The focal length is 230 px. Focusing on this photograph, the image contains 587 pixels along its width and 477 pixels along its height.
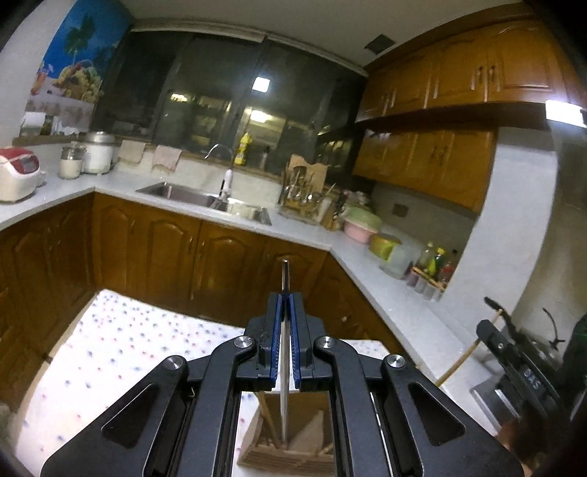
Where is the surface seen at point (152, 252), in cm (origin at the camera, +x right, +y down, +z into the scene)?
(-72.5, 6.0, 111.9)

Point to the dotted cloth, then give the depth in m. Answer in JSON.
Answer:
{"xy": [110, 349], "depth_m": 0.295}

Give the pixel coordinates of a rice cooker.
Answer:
(18, 173)

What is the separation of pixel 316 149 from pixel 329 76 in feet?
2.272

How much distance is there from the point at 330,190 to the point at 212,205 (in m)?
0.775

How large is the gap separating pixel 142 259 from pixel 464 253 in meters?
1.605

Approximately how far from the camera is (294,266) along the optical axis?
1.264m

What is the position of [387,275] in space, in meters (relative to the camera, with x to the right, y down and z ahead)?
(0.535, 0.174, 1.061)

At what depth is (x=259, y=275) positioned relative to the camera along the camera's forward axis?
1.253 m

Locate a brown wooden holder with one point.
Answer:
[305,440]

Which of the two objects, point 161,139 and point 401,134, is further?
point 161,139

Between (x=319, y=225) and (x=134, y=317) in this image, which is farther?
(x=319, y=225)

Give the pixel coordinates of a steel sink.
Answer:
[206,200]

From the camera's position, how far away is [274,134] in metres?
1.657

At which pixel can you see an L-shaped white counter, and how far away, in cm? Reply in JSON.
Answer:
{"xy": [367, 272], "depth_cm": 101.9}

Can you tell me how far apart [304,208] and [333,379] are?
58.95 inches

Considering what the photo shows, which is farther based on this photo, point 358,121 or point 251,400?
point 358,121

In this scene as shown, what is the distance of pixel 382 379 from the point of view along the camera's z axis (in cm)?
6.2

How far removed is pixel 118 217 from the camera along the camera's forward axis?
101.3 centimetres

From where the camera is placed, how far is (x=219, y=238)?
3.770ft

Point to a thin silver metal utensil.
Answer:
[284, 367]

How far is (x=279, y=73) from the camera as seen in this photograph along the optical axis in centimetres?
149.2

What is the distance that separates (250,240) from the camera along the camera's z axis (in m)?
1.178
